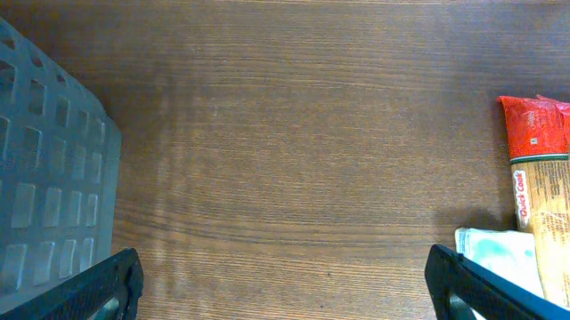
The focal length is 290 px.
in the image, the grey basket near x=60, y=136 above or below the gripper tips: above
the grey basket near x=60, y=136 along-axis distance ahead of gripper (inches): 5.2
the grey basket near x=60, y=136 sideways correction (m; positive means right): -0.170
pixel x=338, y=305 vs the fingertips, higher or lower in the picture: lower
